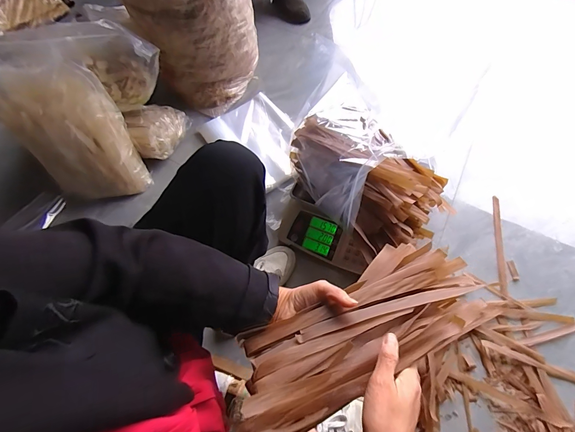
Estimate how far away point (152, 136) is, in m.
0.919
